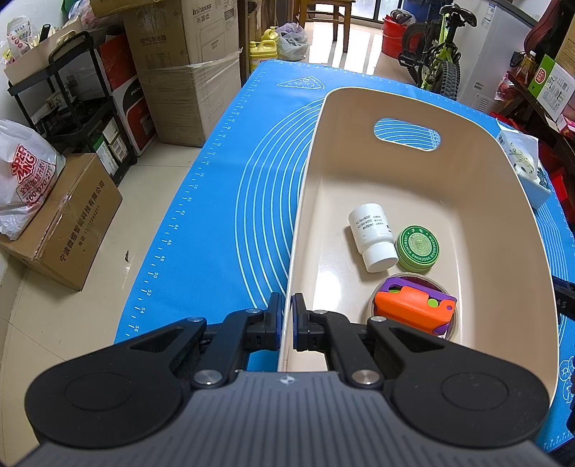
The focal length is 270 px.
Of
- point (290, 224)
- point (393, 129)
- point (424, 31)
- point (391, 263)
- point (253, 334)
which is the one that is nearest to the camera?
point (253, 334)

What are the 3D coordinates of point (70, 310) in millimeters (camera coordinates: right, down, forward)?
(-709, 246, 629)

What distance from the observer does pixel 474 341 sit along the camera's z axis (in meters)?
0.21

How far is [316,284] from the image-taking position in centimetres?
24.9

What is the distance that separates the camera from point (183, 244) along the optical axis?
0.873ft

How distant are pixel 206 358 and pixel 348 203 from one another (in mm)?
261

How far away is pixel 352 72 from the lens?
0.48 meters

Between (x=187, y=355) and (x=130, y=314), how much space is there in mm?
204

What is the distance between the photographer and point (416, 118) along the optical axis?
245 millimetres

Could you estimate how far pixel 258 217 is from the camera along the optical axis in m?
0.29

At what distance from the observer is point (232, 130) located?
36.2 cm

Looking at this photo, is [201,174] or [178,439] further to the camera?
[201,174]

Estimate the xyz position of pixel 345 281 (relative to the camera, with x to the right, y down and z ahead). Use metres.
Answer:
(0.054, 0.045, 0.252)

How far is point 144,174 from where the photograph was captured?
3.041 ft

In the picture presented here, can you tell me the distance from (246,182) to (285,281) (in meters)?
0.13

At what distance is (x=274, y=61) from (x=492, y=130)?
1.654ft

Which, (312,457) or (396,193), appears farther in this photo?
(396,193)

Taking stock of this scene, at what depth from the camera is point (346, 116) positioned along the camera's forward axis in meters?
0.25

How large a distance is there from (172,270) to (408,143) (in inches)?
14.66

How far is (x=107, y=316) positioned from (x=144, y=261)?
0.59 m

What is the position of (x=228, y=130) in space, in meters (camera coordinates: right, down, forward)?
(-0.088, -0.152, 0.362)

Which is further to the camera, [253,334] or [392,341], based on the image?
[253,334]

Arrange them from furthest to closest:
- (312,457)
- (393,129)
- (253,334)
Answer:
(393,129) > (253,334) > (312,457)
